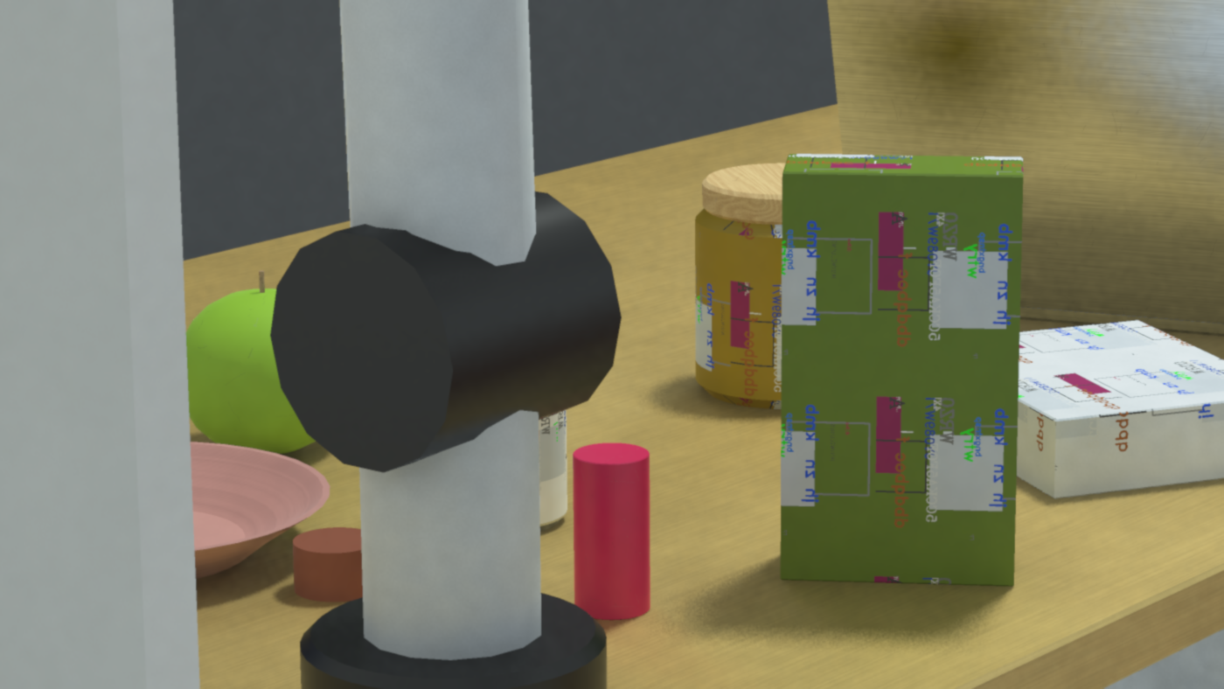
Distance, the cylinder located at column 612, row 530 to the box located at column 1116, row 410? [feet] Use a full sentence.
The Euclidean distance from the cylinder located at column 612, row 530 to the box located at column 1116, row 410 measures 1 ft.
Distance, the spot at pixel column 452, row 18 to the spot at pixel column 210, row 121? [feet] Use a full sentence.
The Euclidean distance from the spot at pixel column 452, row 18 to the spot at pixel column 210, row 121 measures 9 ft.
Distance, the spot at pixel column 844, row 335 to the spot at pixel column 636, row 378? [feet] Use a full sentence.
The Euclidean distance from the spot at pixel column 844, row 335 to the spot at pixel column 636, row 378 measures 1 ft.
